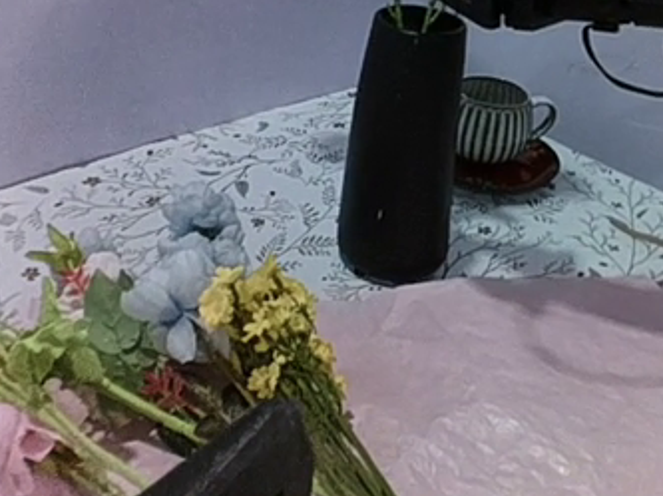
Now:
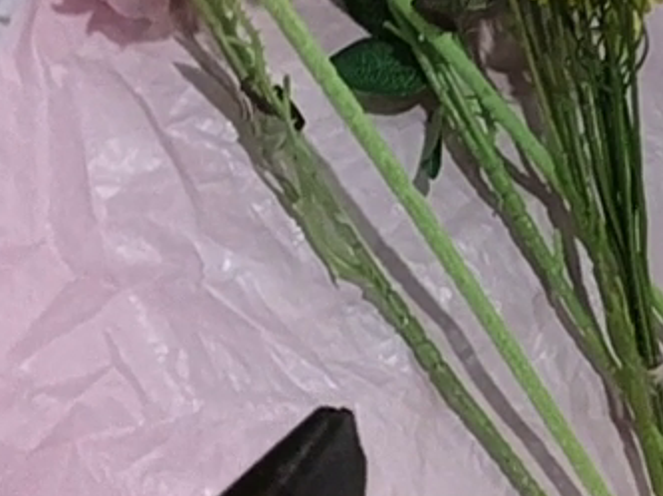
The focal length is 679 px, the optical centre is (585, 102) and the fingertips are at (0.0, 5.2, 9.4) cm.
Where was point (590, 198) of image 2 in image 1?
out of view
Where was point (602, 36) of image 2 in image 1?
[306, 402]
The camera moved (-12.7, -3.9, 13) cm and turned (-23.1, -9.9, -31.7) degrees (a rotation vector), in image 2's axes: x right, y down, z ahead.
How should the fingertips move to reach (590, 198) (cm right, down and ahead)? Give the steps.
Same point in image 1: out of view, so can't triangulate
Depth by eye ≈ 24.5 cm
Right of the camera = (x − centre x) × depth ÷ focal length = (590 − 585) × 24.5 ÷ 679 = 0.2 cm
Down from the camera = (y − centre y) × depth ÷ focal length = (198 − 102) × 24.5 ÷ 679 = 3.5 cm
From the fingertips = (right, down, depth) − fingertips = (0.2, 3.5, 24.5) − (0.0, 5.2, 9.4) = (0.2, -1.7, 15.1) cm
If I closed now, would that point be between the fingertips? no
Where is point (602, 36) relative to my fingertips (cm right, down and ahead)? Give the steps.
Same point in image 1: (306, 402)
Lens distortion: too large to triangulate
Depth by eye ≈ 25.3 cm
Right of the camera = (x − centre x) × depth ÷ focal length = (602 − 585) × 25.3 ÷ 679 = 0.6 cm
Down from the camera = (y − centre y) × depth ÷ focal length = (36 − 102) × 25.3 ÷ 679 = -2.5 cm
From the fingertips = (right, down, depth) − fingertips = (0.6, -2.5, 25.3) − (0.0, 5.2, 9.4) = (0.6, -7.7, 15.9) cm
If I closed now, would that point be between the fingertips? no
